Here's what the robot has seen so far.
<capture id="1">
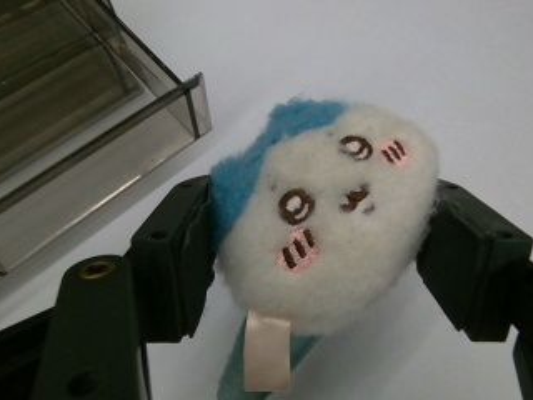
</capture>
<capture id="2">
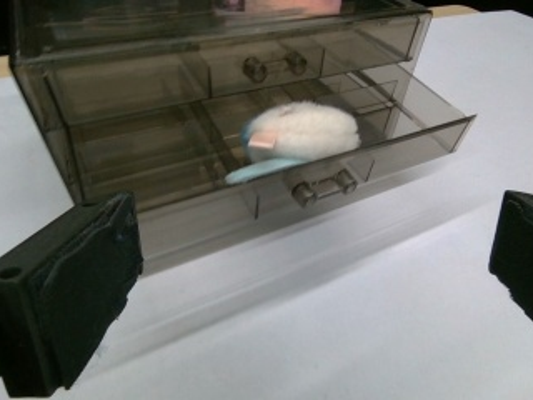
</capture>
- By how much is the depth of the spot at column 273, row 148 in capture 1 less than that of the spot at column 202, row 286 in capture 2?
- 4.7 inches.
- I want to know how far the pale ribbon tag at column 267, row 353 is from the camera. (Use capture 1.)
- ~2.9 inches.
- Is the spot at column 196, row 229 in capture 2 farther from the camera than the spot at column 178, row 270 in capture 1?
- Yes.
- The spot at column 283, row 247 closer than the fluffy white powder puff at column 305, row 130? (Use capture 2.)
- No.
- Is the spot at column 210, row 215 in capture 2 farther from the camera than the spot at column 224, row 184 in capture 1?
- Yes.
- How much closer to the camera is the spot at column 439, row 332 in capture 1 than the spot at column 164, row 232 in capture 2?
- 1.2 inches.
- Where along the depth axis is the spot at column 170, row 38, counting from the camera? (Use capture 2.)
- ~7.0 inches.
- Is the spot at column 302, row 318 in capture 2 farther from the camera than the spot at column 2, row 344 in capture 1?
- Yes.
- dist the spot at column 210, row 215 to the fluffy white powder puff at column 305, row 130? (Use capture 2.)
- ~2.4 inches.
